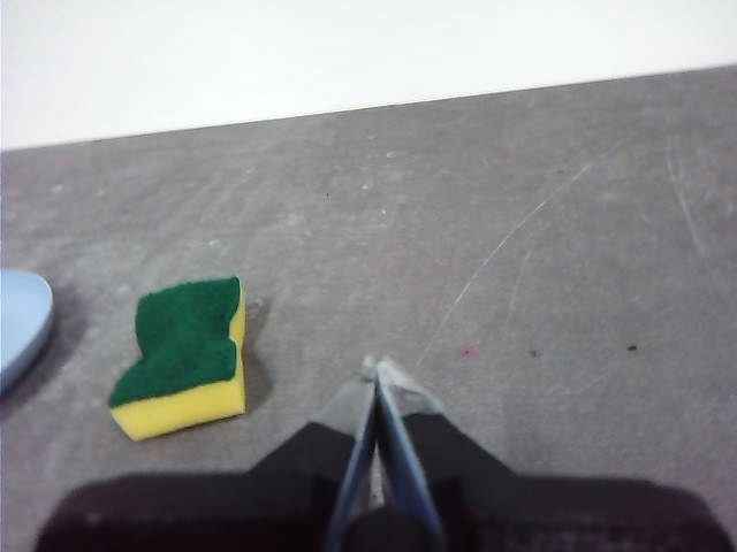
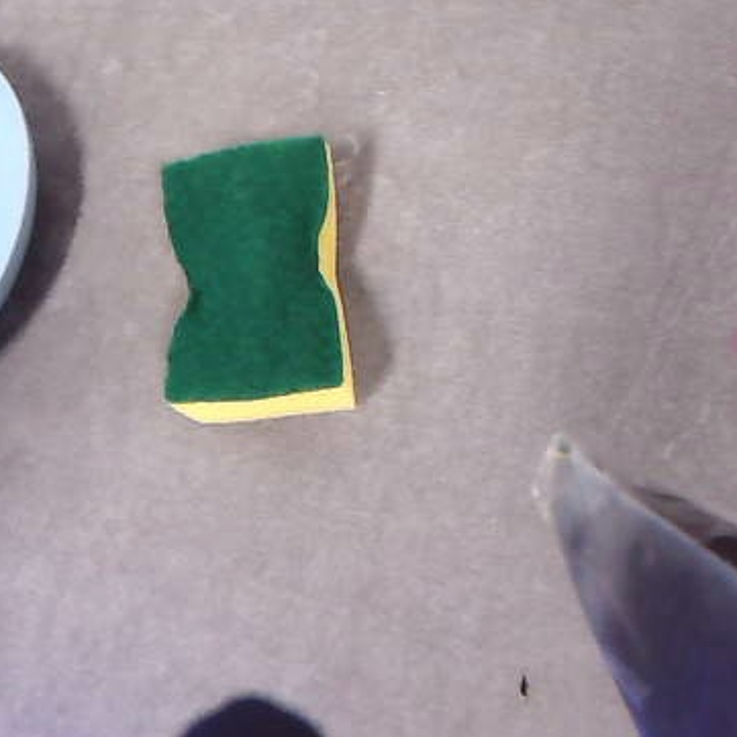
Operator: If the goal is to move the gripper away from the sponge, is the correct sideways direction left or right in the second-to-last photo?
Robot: right
